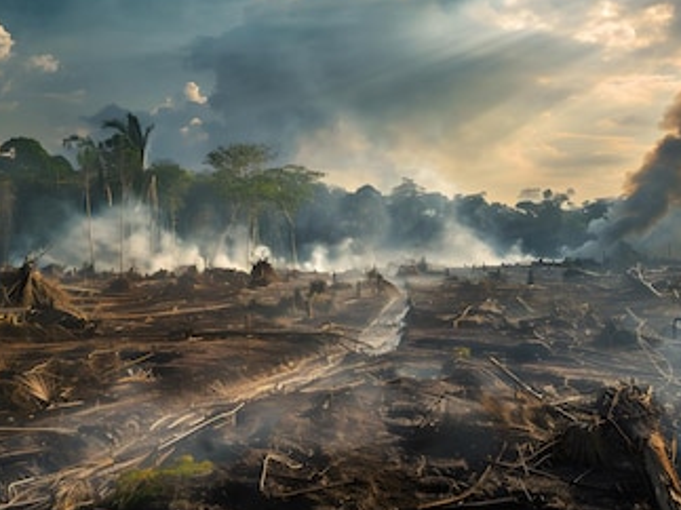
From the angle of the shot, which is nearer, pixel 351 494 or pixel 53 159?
pixel 351 494

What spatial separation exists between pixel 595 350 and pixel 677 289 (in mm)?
14024

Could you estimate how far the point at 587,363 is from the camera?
44.7ft

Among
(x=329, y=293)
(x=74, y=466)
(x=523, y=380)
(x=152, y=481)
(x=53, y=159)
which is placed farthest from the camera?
(x=53, y=159)

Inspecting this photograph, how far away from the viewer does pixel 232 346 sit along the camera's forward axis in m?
14.3

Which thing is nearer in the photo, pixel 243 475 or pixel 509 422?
pixel 243 475

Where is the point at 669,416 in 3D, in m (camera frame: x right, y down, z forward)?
(4.25, 2.08, 8.10)

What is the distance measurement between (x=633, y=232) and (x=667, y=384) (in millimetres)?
42194

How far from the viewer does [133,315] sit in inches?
789

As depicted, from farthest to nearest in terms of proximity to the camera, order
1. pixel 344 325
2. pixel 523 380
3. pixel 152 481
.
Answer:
pixel 344 325
pixel 523 380
pixel 152 481

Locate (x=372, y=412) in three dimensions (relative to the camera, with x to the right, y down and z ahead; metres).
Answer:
(0.46, 2.18, 9.07)

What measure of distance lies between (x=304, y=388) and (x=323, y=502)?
206 inches

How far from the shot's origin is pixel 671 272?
121ft

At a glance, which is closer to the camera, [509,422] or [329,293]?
[509,422]

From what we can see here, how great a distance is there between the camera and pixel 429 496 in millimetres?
5875

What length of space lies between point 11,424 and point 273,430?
9.83ft

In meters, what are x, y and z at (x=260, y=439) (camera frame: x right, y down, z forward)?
(-0.91, 2.14, 7.68)

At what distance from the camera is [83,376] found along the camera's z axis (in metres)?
10.3

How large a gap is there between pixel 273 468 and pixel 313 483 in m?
0.53

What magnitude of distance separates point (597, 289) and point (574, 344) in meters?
15.4

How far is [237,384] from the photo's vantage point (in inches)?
444

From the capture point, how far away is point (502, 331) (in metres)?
18.6

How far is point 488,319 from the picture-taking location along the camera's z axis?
2064 cm
